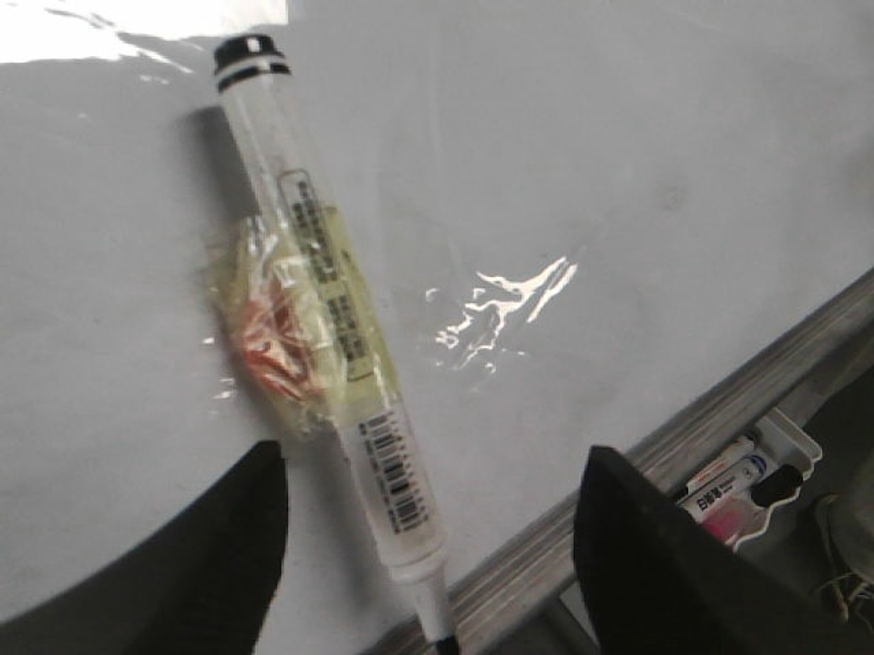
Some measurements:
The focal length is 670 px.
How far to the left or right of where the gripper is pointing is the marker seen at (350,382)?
left by 1.7 cm

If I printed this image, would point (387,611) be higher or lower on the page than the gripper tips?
lower

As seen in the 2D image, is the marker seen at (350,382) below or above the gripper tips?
above

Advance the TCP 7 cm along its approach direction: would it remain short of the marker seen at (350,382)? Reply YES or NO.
NO

